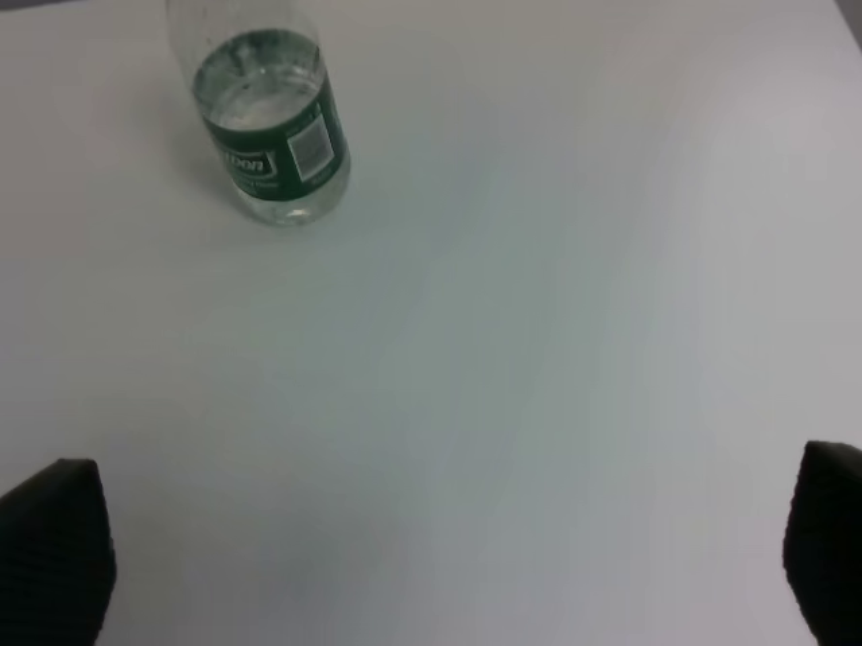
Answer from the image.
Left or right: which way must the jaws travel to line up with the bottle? Left.
